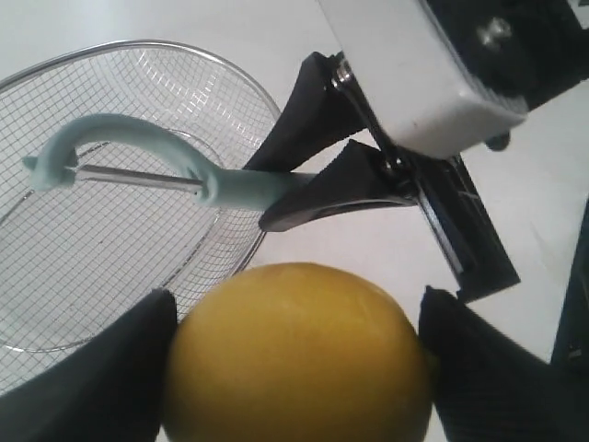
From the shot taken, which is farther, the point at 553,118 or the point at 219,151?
the point at 553,118

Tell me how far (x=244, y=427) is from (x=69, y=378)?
32 mm

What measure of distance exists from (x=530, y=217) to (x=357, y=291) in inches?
16.23

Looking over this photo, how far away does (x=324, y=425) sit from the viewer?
84 millimetres

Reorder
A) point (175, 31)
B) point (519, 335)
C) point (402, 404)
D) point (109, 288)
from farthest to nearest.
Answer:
point (175, 31) > point (519, 335) > point (109, 288) > point (402, 404)

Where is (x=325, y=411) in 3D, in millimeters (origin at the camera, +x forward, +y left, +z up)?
(85, -6, -39)

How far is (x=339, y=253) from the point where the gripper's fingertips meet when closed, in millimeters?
269

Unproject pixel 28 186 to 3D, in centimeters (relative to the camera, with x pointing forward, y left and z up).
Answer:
(34.6, 20.0, 1.1)

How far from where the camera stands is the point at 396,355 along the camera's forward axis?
3.70 inches

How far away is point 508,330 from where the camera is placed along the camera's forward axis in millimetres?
381

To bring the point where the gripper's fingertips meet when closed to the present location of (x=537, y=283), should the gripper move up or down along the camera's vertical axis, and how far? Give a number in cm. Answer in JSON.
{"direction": "down", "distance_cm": 4.2}

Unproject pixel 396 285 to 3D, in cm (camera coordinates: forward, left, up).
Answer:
(38.1, -8.6, -7.2)

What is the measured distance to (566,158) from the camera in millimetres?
510

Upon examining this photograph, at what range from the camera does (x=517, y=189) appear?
1.539ft

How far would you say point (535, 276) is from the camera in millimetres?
414

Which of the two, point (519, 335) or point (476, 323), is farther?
point (519, 335)

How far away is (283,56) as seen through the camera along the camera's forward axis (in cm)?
49.8

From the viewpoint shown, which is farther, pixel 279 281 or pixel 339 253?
pixel 339 253

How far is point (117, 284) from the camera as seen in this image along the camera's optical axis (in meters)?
0.328

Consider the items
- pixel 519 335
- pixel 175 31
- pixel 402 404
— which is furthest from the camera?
pixel 175 31

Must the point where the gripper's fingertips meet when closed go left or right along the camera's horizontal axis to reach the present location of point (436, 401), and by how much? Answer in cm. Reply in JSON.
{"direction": "right", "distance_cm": 3.2}

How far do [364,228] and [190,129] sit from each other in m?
0.178

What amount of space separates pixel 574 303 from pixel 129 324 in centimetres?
42.8

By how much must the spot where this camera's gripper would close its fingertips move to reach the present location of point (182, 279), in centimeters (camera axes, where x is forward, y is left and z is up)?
(21.8, 8.4, -2.7)

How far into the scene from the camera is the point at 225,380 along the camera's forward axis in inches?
3.45

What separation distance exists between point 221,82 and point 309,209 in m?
0.238
